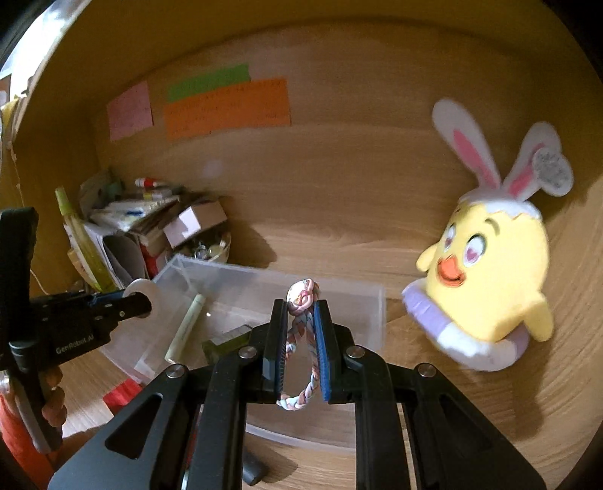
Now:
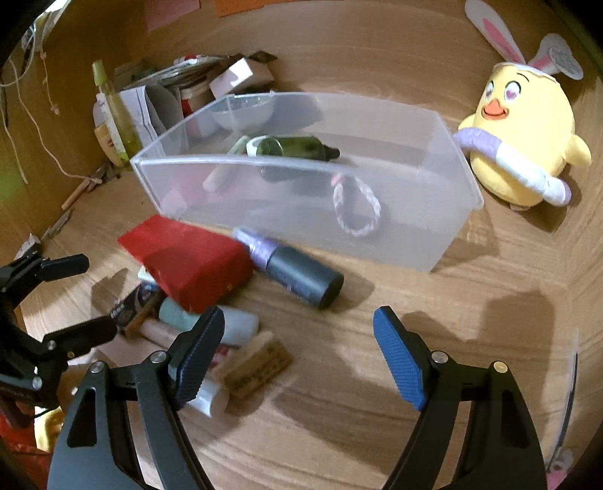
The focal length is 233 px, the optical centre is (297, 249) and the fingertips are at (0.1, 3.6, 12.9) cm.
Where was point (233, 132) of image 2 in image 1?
[189, 288]
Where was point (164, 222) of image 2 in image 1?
[136, 387]
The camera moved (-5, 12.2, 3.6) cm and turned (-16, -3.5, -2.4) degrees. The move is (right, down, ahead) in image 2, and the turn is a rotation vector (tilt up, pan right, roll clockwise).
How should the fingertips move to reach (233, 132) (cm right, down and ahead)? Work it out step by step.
In image 1: (189, 288)
Lens distortion: too large to triangulate
Estimated depth ~ 28.0 cm
Right of the camera ~ -8.7 cm
Down from the camera ~ -15.9 cm
From the fingertips = (right, down, depth) - fingertips = (-8.7, -15.9, 28.0) - (0.1, 3.6, 12.9) = (-8.8, -19.5, 15.1) cm
Is that point where the fingertips would close? no
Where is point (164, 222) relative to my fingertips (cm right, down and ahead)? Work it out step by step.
In image 1: (136, 387)
Lens distortion: too large to triangulate
Estimated depth ~ 19.0 cm
Right of the camera ~ -12.3 cm
Down from the camera ~ -2.5 cm
From the fingertips = (right, down, depth) - fingertips = (-12.3, -2.5, 19.0) - (0.1, 3.6, 12.9) = (-12.4, -6.1, 6.1) cm
Is that point where the fingertips would close? no
